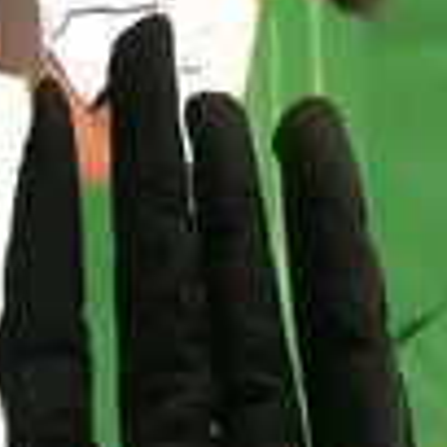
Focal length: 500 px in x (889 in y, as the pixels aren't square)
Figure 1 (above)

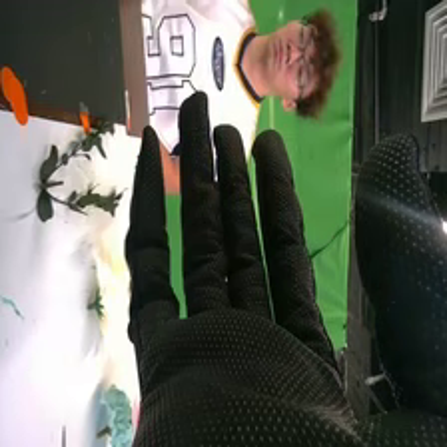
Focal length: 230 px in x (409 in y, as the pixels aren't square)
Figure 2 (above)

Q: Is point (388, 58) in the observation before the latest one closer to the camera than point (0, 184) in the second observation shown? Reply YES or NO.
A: NO
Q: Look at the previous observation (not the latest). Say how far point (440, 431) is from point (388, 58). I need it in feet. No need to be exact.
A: 2
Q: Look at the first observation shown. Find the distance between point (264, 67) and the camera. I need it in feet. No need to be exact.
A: 5
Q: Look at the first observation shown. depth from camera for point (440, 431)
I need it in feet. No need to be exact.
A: 5
